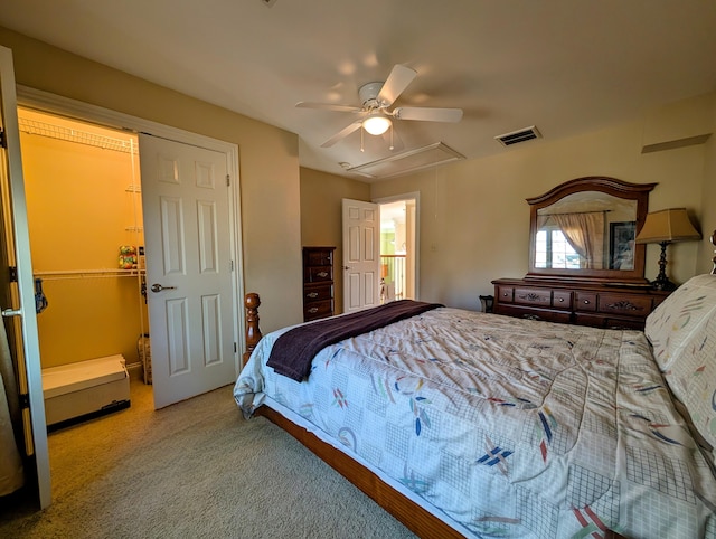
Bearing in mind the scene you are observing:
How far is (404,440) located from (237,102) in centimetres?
287

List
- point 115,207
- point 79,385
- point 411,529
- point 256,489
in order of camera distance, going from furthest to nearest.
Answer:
point 115,207 > point 79,385 > point 256,489 > point 411,529

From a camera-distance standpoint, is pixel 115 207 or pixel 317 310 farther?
pixel 317 310

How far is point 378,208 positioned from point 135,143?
11.2ft

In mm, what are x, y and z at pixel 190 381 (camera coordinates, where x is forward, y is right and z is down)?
(2465, -1461, 982)

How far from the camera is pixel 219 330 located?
8.73 feet

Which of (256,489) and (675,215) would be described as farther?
(675,215)

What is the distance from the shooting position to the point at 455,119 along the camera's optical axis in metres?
2.01

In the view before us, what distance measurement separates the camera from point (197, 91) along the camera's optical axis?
2352mm

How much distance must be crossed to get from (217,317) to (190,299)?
0.97 feet

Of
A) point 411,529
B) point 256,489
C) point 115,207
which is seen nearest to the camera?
point 411,529

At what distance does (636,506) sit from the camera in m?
0.69

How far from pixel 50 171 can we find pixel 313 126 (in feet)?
7.62

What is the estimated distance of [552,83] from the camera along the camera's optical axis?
2150 millimetres

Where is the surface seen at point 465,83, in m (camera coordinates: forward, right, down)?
(2.17, 0.83, -1.43)

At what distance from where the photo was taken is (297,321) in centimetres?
330

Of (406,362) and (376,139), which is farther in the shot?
(376,139)

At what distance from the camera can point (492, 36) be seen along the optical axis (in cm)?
172

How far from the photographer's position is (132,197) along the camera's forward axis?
9.45ft

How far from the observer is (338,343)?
163cm

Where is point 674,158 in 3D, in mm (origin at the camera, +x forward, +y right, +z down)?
(2562, 2869, -1011)

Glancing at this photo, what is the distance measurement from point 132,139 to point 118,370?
2.15 m

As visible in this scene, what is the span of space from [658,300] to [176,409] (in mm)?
4117
